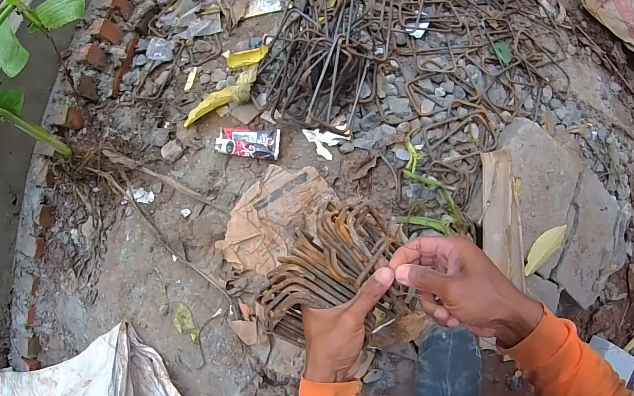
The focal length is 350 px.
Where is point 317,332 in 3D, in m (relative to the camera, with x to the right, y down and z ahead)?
(0.002, 0.127, 0.315)

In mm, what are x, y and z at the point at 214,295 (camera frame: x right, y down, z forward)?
(-169, 160, 541)

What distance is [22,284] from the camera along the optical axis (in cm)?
52.6

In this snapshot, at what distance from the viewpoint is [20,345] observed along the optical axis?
51.1cm

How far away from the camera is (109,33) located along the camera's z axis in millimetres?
596

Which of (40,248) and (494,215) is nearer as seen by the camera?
(494,215)

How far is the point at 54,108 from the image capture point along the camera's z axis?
0.56 m

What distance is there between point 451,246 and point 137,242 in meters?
0.52

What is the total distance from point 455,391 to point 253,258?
1.280 ft

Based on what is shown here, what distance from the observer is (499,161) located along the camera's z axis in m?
0.46

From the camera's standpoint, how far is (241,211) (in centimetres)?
57.1

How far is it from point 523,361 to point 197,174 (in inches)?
22.50

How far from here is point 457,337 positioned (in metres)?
0.47

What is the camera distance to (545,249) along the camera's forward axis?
47.2cm

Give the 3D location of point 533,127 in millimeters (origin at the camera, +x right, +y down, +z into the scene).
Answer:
(347, -122, 476)

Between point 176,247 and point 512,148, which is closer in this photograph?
point 512,148

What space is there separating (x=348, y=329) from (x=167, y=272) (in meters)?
0.37

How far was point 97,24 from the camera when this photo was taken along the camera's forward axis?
1.853ft

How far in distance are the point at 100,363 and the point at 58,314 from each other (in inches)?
7.31

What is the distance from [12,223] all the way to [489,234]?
87.9 cm
